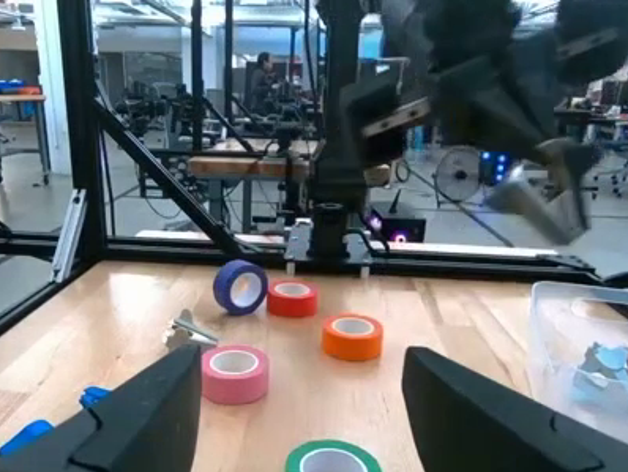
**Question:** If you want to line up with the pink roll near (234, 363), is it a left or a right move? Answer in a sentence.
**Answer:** In the photo, the pink roll near (234, 363) is found to the left of the gripper.

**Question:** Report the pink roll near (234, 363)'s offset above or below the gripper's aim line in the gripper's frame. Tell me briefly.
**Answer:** Shift 17.1 cm down.

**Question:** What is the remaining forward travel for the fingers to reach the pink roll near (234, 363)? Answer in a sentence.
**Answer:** Along the tool axis, the pink roll near (234, 363) sits beyond the tool tip by 30.9 cm.

